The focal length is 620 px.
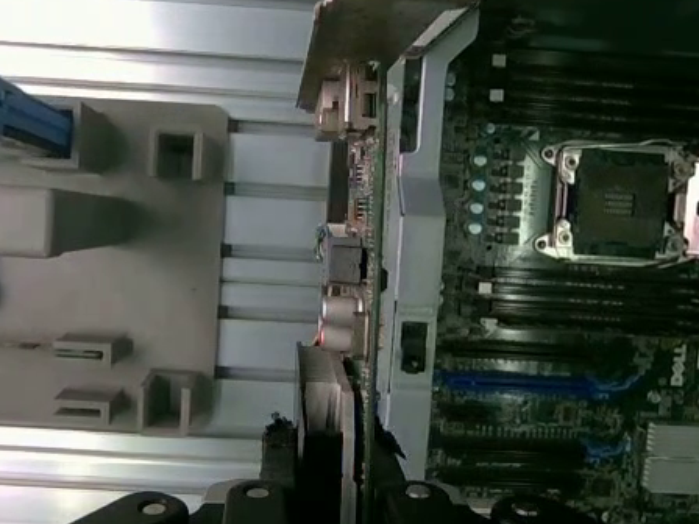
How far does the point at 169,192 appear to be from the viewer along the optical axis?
14.82 inches

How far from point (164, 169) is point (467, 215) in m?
0.184

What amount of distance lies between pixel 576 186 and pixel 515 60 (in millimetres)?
86

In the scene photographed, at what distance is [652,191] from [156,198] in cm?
30.8

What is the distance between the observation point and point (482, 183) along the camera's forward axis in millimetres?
378

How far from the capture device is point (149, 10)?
374 mm

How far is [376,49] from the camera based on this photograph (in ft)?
0.412

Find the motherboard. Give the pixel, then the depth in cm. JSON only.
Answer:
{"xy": [582, 346], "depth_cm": 39.6}

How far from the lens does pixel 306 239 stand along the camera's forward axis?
1.293 feet

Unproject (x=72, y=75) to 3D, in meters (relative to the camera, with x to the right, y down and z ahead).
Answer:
(-0.175, -0.118, 0.372)

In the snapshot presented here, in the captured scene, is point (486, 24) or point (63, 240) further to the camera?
point (486, 24)

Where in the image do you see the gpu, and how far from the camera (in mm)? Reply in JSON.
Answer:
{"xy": [323, 417], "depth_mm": 132}

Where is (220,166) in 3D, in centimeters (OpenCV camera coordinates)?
(-8.1, -6.0, 37.9)

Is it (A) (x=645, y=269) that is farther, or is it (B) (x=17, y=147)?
(A) (x=645, y=269)

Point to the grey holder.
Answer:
[33, 267]

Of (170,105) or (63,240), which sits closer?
(63,240)

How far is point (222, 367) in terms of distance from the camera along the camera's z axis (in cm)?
39.3

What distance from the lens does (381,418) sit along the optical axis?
0.239 m

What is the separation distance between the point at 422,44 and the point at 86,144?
209 millimetres

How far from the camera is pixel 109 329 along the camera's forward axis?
378 millimetres
